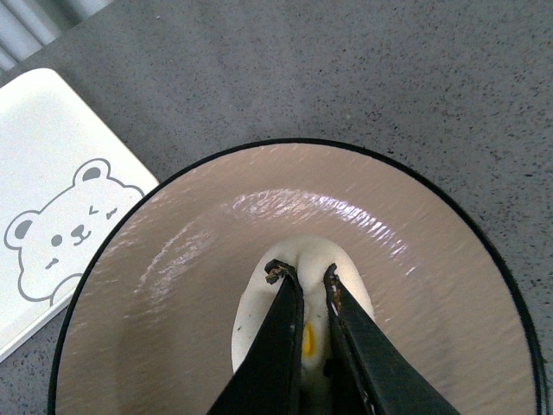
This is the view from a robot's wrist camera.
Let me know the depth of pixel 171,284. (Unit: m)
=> I'd estimate 0.202 m.
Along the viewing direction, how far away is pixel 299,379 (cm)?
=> It's 6.3 cm away.
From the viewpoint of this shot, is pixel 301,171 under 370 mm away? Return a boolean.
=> true
